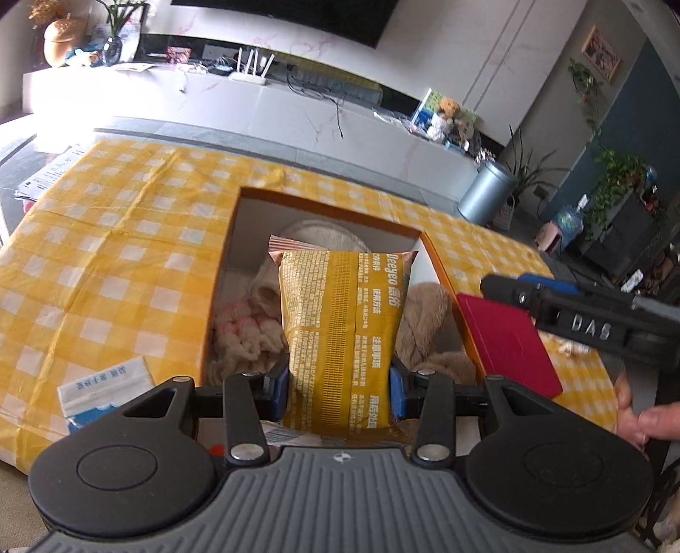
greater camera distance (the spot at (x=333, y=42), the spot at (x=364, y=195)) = The spot at (x=333, y=42).
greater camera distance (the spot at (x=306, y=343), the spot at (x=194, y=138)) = The spot at (x=194, y=138).
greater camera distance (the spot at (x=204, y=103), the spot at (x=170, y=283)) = The spot at (x=204, y=103).
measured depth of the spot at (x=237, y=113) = 139 centimeters.
